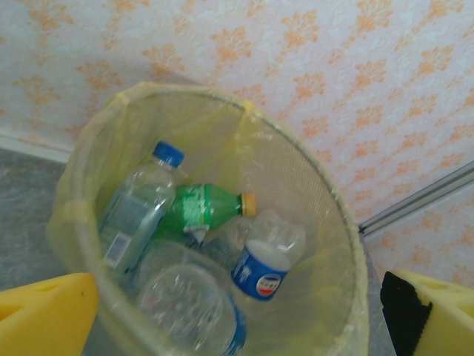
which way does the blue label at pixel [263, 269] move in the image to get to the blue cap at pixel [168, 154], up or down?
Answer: up
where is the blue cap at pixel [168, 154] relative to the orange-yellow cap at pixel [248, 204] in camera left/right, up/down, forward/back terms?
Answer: 89 millimeters left / 59 millimeters up / 63 millimeters back
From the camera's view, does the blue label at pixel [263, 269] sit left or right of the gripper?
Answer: right
